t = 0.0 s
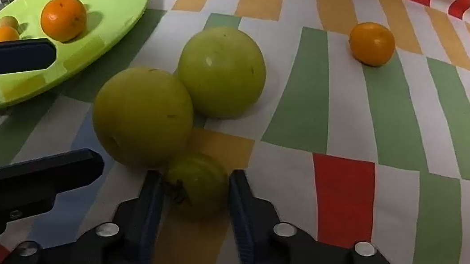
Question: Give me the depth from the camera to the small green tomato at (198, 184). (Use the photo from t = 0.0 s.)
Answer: It's about 109 mm away.

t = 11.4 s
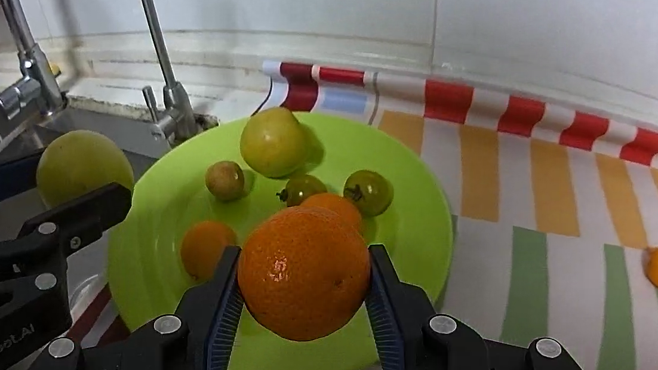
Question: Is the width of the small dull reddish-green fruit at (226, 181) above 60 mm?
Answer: Nope

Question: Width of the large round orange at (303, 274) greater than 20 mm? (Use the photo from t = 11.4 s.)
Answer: Yep

